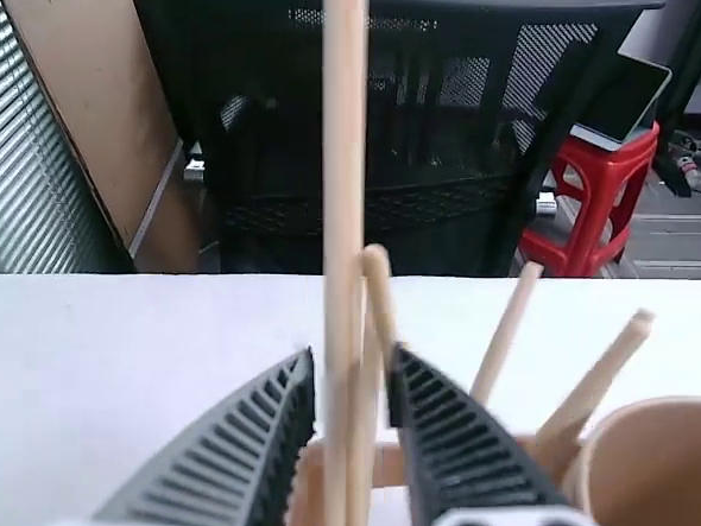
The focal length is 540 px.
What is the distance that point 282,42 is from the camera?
538mm

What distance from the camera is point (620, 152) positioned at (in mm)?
1243

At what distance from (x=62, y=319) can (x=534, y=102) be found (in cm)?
49.8

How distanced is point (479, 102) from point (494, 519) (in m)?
0.560

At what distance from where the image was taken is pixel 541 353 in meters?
0.377

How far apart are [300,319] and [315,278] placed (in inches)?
1.75

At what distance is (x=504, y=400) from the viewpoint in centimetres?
35.0

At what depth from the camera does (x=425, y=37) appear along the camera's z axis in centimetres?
51.4

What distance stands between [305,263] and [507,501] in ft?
2.309

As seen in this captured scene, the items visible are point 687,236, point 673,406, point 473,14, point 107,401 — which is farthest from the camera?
point 687,236

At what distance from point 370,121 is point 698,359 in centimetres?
38.8

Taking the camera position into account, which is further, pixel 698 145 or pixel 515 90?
pixel 698 145

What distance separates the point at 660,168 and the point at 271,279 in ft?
6.729

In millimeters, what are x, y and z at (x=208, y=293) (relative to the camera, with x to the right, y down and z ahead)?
(-110, 24, 416)

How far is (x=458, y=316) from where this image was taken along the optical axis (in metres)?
0.403

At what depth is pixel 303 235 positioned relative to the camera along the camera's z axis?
74.9 cm

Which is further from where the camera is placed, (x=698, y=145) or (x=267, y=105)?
(x=698, y=145)

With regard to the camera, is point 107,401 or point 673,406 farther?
point 107,401

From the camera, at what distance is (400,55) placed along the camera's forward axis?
0.534 m

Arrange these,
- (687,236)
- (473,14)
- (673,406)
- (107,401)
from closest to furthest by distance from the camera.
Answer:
1. (673,406)
2. (107,401)
3. (473,14)
4. (687,236)

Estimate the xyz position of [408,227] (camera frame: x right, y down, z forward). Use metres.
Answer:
(0.078, -0.048, 0.721)

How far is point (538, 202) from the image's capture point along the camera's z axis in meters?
0.710

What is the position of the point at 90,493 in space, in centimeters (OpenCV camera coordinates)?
(-14.8, 13.1, 30.6)
